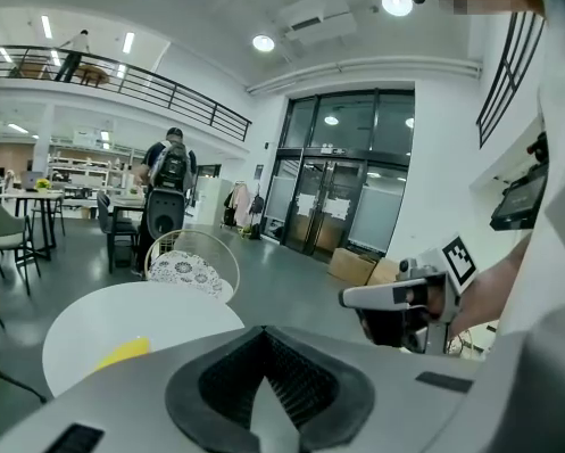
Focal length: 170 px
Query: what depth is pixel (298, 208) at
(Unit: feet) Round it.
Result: It's roughly 16 ft from the lens.
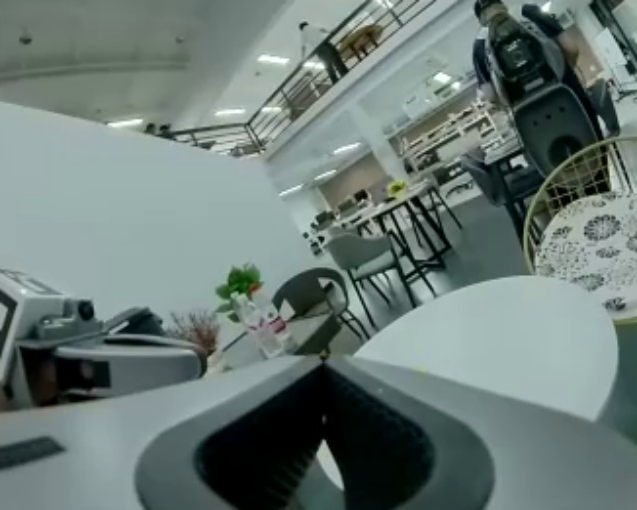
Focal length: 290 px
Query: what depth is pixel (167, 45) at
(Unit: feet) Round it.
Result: It's roughly 16 ft from the lens.
